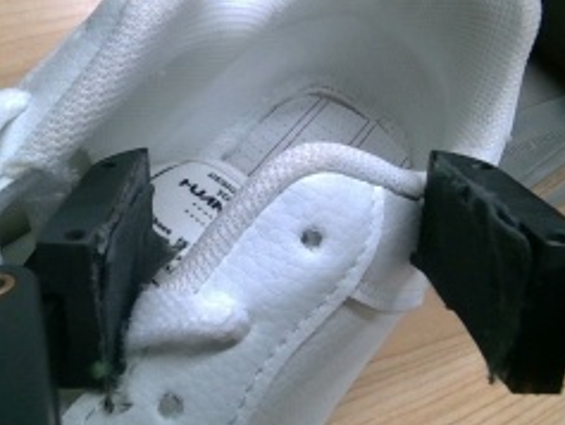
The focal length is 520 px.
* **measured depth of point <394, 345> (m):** 0.177
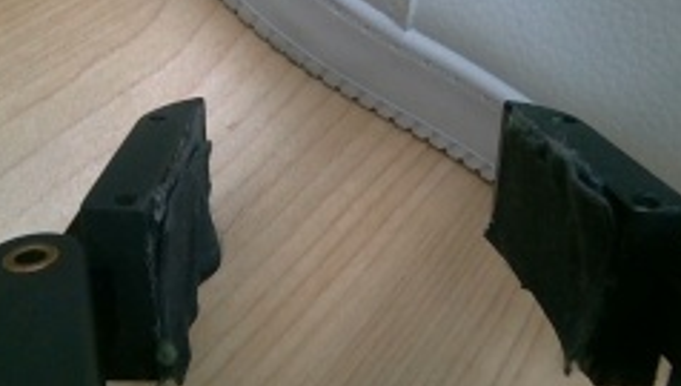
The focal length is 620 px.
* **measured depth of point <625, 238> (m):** 0.075
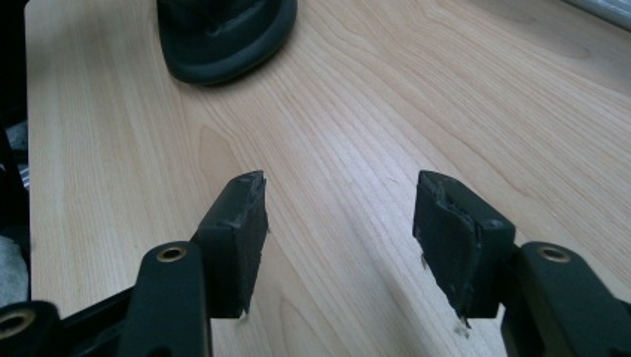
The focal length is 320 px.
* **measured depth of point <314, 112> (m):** 0.207
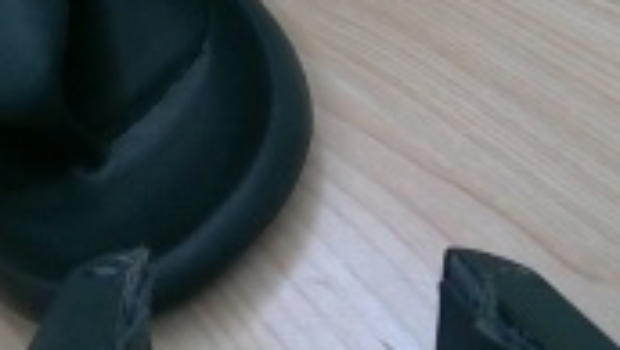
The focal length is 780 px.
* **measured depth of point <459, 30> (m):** 0.249
